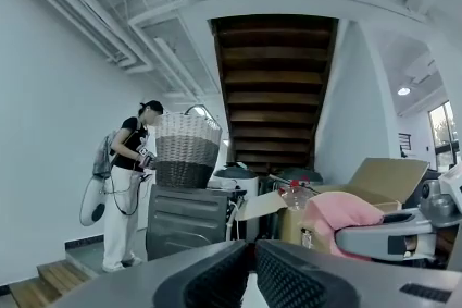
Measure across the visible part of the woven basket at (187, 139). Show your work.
Physical span ~ 40.7 cm
Opposite edges: (185, 188), (190, 114)
Span in pixels = sqrt((190 - 185)**2 + (188 - 114)**2) = 74 px
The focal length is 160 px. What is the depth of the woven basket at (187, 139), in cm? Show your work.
Distance from the camera = focal length * physical span / span in pixels = 160 * 40.7 / 74 = 88.0 cm
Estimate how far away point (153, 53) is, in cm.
164.1
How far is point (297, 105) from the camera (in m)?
1.98
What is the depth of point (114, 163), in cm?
110.1
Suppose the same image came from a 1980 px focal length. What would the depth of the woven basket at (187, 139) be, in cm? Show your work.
Distance from the camera = focal length * physical span / span in pixels = 1980 * 40.7 / 74 = 1089.0 cm
